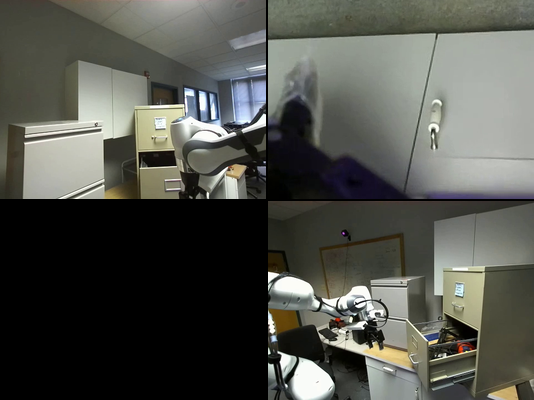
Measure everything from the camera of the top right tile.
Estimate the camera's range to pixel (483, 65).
approx. 1.267 m

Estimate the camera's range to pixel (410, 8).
approx. 1.608 m

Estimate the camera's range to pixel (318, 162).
approx. 0.102 m

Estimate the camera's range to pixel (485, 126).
approx. 1.002 m

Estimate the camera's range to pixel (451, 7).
approx. 1.585 m

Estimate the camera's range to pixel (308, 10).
approx. 1.669 m

